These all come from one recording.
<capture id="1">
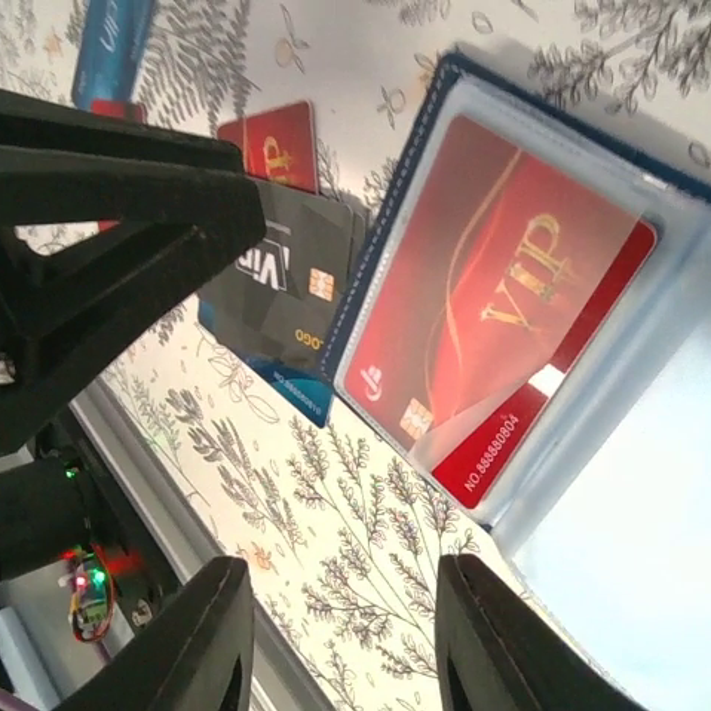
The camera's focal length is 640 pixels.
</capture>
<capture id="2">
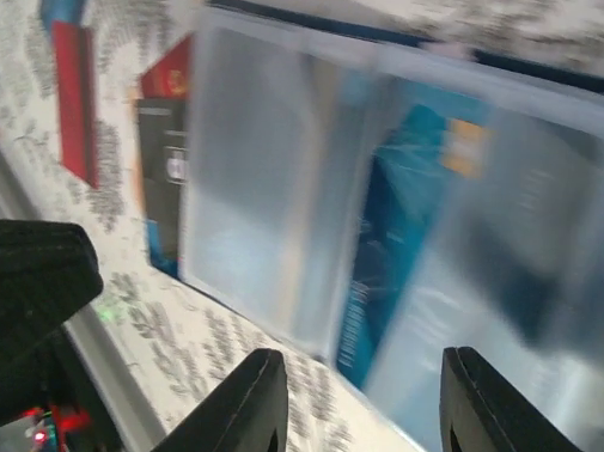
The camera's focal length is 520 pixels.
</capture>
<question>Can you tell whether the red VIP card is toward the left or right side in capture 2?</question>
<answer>Left.</answer>
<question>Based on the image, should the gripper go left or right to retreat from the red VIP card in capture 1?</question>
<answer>Left.</answer>
